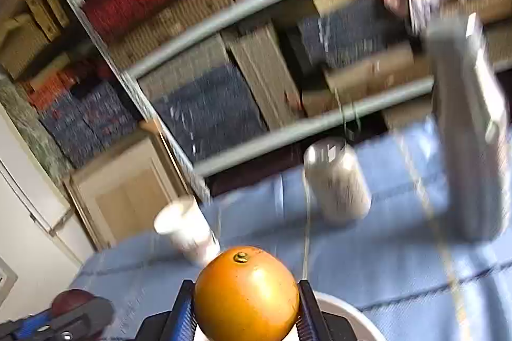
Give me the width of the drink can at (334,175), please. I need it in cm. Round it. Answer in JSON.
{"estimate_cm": 6}

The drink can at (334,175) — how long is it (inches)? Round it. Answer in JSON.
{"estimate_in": 4}

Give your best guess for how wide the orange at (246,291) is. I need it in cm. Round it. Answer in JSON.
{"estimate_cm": 4}

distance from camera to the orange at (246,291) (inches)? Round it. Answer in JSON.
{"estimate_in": 4}

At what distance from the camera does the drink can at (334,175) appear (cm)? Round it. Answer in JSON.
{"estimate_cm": 35}

